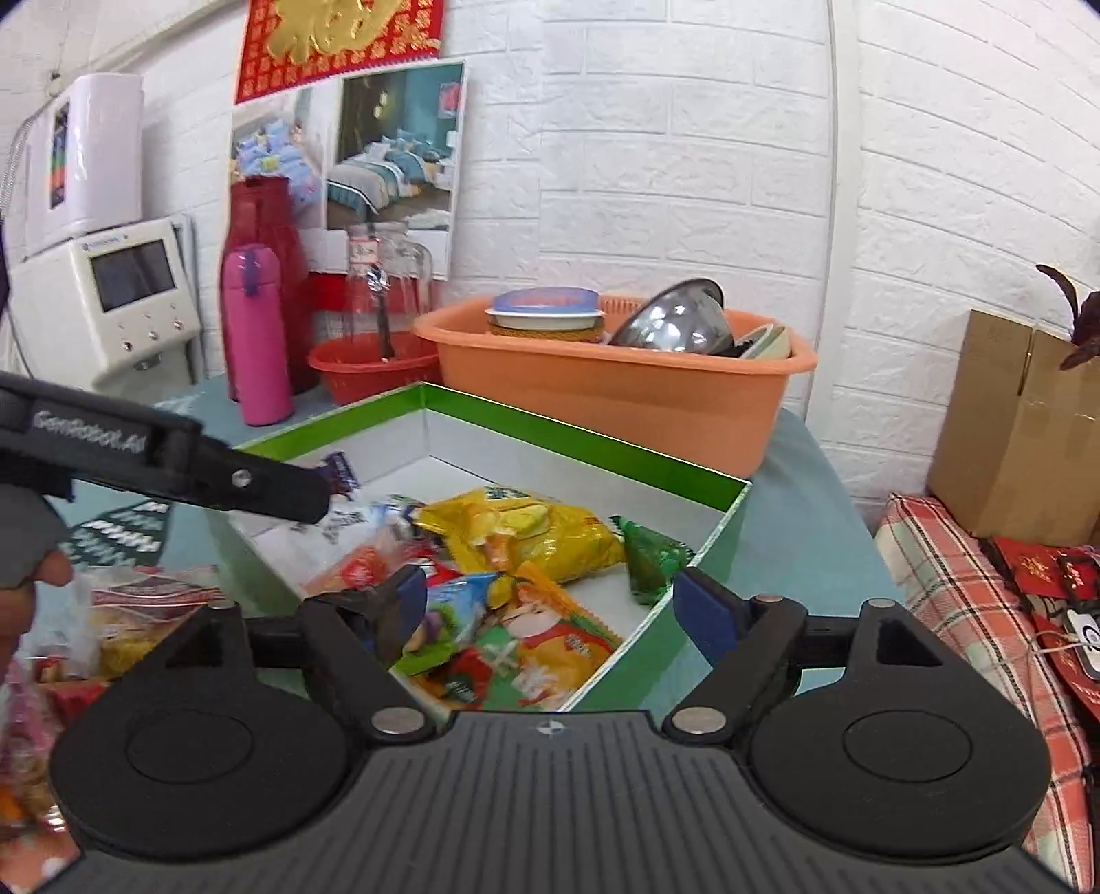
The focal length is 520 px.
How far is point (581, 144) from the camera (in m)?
0.512
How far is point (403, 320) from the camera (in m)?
0.572
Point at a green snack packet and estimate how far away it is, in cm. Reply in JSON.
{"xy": [654, 557], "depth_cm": 26.1}
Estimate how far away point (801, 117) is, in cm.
44.1
